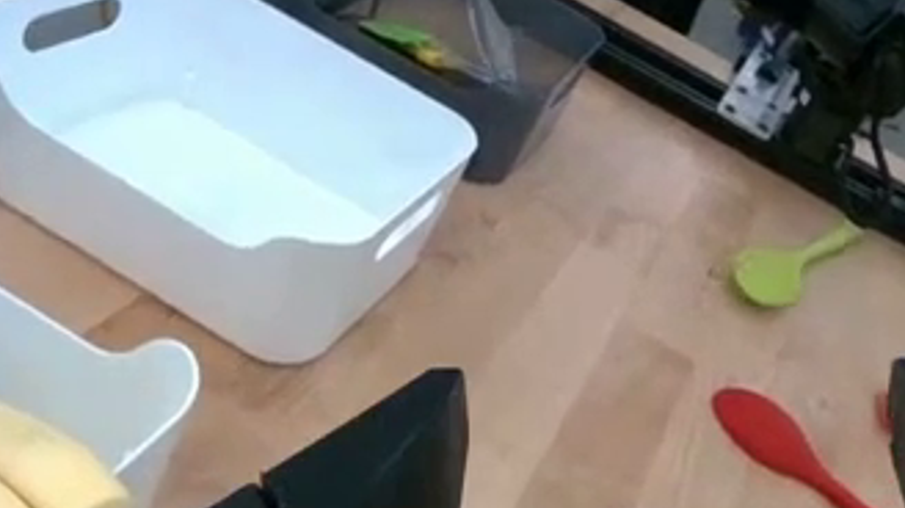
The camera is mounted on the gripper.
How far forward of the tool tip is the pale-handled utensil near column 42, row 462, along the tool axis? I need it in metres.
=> 0.093
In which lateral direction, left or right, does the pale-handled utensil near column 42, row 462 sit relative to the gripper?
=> left
